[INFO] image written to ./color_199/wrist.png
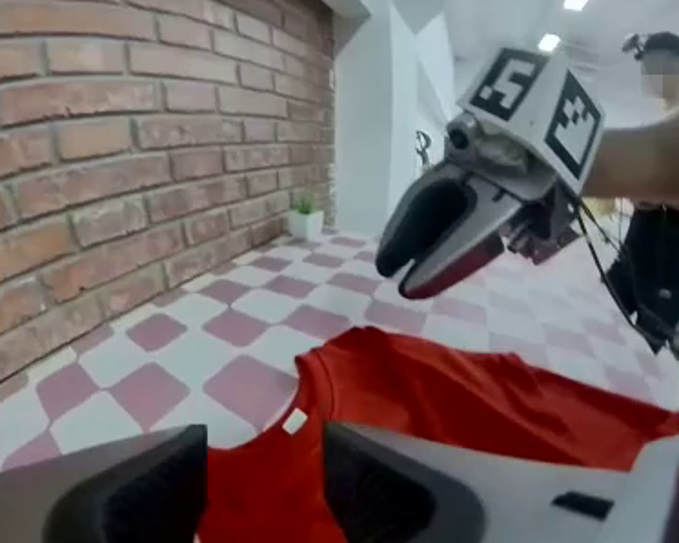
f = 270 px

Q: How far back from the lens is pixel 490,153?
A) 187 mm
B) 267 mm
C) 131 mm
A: A
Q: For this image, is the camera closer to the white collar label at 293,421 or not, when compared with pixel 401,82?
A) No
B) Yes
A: B
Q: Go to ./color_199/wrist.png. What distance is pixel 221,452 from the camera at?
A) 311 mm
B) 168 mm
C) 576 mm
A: B
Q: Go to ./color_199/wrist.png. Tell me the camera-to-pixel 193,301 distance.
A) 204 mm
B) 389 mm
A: B
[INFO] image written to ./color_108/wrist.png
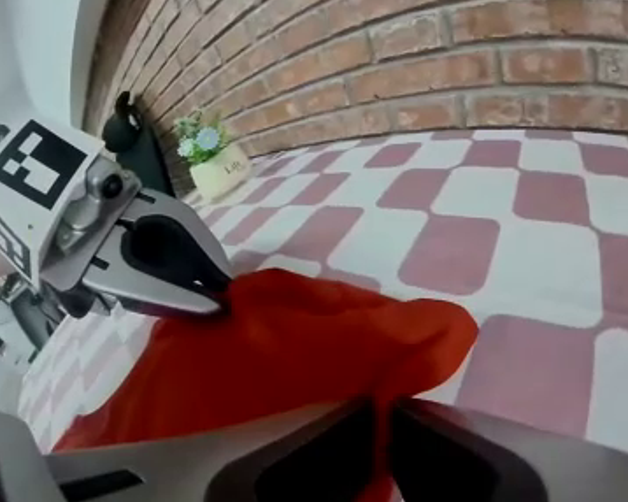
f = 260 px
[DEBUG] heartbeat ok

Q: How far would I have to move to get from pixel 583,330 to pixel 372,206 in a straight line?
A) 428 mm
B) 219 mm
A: B
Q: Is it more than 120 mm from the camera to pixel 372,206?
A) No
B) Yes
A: B
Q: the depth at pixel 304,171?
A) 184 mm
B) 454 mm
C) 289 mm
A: B
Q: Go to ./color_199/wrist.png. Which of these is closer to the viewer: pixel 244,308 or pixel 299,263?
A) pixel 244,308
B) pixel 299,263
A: A
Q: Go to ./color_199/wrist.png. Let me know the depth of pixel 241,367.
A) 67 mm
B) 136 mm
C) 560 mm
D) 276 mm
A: D
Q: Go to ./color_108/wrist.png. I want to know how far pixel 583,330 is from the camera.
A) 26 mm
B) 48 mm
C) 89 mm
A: C
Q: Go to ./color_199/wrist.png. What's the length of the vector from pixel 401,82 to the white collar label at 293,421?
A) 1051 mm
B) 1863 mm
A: A
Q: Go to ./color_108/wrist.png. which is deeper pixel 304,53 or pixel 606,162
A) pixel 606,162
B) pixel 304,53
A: B
